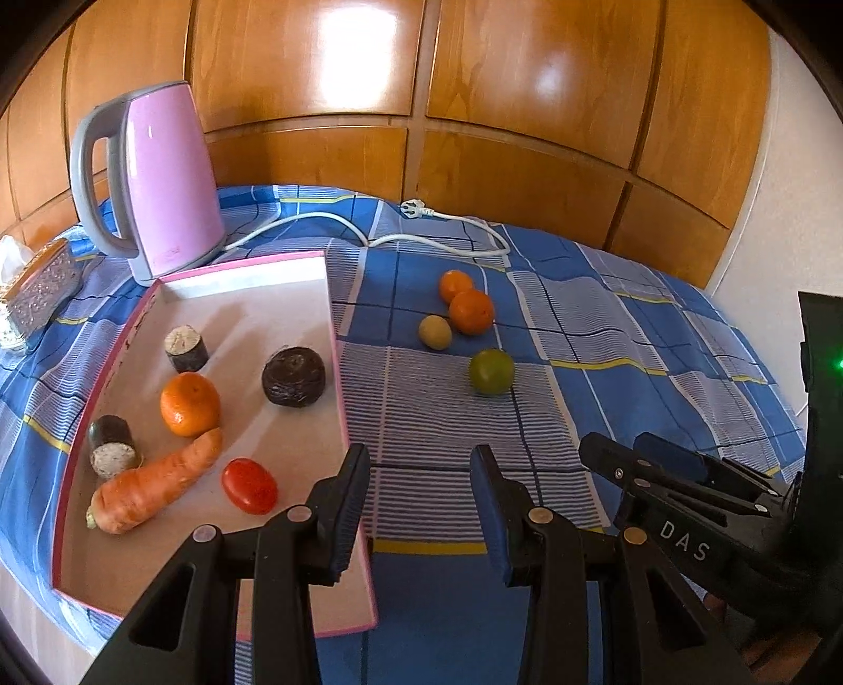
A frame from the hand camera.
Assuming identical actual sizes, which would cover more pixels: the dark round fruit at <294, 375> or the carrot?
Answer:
The carrot
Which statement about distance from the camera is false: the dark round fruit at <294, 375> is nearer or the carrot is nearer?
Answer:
The dark round fruit is nearer
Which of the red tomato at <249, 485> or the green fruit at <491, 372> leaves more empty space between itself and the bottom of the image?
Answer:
The green fruit
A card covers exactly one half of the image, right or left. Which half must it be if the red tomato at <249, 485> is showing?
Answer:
Right
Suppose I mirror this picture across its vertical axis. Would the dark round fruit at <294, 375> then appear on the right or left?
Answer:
Right
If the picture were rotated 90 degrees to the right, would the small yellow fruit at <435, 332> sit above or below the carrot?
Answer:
Below
